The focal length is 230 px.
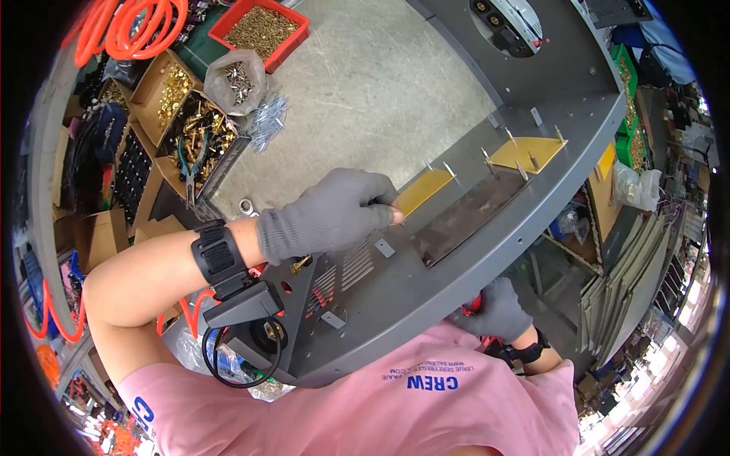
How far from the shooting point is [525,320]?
26.0 centimetres

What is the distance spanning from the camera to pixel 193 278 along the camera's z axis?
0.429 feet

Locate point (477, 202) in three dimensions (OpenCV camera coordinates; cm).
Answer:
(10.6, -2.1, 21.3)

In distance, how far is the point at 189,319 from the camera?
7.72 inches

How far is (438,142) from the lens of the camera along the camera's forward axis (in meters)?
0.43

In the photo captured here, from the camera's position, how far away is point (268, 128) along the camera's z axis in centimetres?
39.9

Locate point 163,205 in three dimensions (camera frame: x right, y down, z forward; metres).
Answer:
(-0.524, -0.047, 0.418)

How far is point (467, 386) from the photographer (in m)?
0.19

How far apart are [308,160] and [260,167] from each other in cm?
10.2

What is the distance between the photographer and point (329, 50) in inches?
14.19

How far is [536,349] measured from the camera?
0.25m

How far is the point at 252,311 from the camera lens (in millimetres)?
159

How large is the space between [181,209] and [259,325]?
42.6 cm

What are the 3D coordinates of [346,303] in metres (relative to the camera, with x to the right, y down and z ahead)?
(-0.026, 0.088, 0.249)
